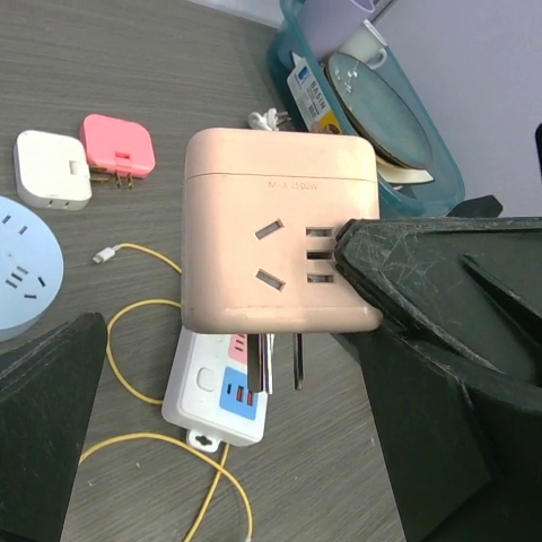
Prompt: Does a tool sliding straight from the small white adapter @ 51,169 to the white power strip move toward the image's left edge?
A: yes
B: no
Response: B

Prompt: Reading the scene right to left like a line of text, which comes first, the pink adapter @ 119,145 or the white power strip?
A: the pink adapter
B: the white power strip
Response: B

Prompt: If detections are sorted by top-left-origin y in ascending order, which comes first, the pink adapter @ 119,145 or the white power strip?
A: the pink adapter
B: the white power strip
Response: A

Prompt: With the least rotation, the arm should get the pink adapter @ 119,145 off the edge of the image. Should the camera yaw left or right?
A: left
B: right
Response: B

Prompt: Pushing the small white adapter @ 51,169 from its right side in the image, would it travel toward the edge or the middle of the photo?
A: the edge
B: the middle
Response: A

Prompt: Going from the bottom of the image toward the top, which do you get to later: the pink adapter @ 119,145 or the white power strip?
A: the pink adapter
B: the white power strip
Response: A

